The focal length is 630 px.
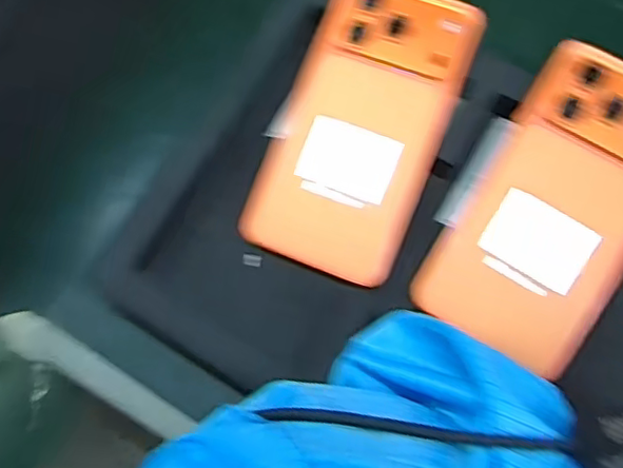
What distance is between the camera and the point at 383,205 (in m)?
0.332

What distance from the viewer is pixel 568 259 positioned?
0.323 meters

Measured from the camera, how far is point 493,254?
0.330 m

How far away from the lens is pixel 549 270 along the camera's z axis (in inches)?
12.73

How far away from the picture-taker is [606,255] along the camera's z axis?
0.322 metres

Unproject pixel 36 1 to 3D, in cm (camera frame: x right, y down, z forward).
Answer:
(-14.2, -12.0, 31.1)

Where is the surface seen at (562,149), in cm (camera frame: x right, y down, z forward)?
(12.8, -4.4, 33.1)

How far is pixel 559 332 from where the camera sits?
1.041 ft

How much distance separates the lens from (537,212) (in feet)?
1.065

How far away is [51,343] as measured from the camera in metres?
0.339

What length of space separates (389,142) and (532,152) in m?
0.073

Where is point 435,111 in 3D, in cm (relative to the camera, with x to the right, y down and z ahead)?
(6.6, -6.5, 33.7)

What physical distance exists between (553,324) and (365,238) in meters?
0.099

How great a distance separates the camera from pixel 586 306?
0.320 metres

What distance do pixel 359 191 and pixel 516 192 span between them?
0.256 ft

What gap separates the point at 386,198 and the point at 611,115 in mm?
121

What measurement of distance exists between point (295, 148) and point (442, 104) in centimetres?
8.1

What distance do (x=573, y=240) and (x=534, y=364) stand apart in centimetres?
6.4
